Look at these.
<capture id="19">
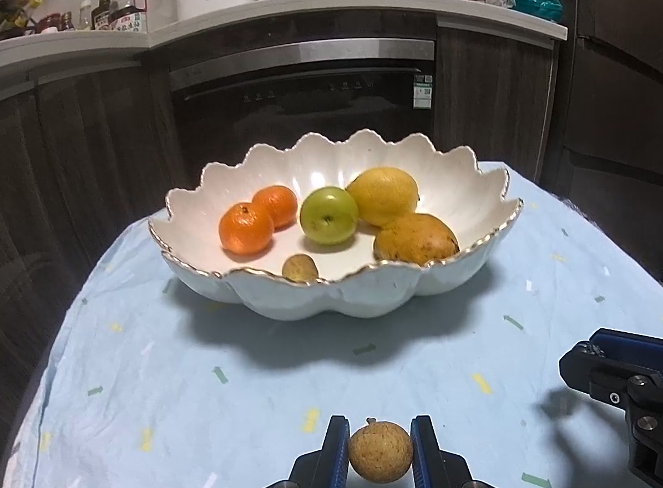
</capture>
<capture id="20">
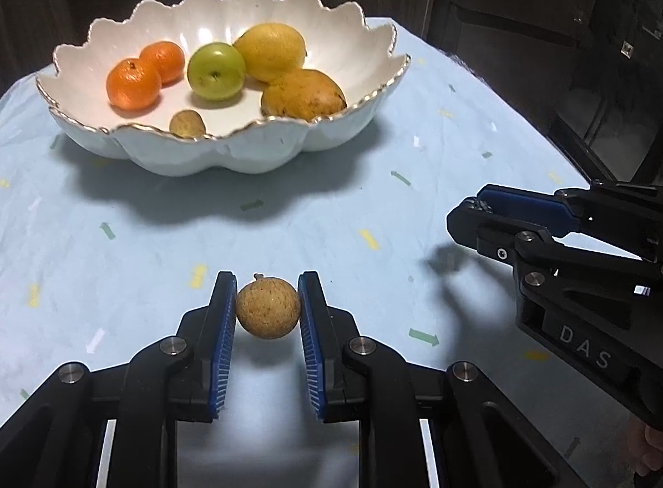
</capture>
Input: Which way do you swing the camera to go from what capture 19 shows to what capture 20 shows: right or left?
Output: right
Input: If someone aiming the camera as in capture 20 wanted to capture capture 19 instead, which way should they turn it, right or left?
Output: left
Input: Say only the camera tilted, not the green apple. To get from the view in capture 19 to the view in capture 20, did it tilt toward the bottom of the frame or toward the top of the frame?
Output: toward the bottom of the frame
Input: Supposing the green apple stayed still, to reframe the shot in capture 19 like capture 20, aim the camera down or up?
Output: down
